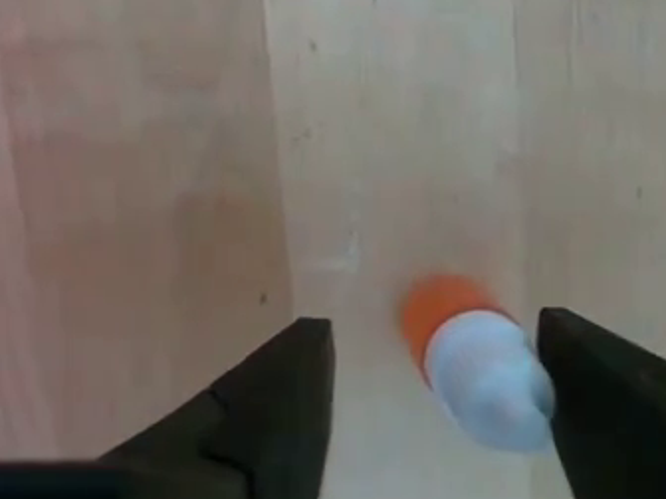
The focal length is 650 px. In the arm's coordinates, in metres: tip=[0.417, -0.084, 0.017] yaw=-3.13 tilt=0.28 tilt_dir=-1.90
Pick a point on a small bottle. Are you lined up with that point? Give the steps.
Small bottle: pixel (476, 359)
Spot straight below the gripper: (433, 330)
Gap right in the picture ≈ 0.002 m
Gap up in the picture ≈ 0.002 m
Picture right, in the arm's axes = (cos(yaw), sin(yaw)) = (cos(-3.13), sin(-3.13)) = (-1.000, -0.012)
Picture up, in the arm's axes = (-sin(yaw), cos(yaw)) = (0.012, -1.000)
Move = gap right × picture right + gap up × picture up = 0.002 × (-1.000, -0.012) + 0.002 × (0.012, -1.000) = (-0.002, -0.002) m
Goal = tip + move = (0.417, -0.084) + (-0.002, -0.002) = (0.415, -0.086) m
Length of the move = √((-0.002)² + (-0.002)²) = 0.003 m
Lined up (within 0.02 m)? 0.003 < 0.02, so yes
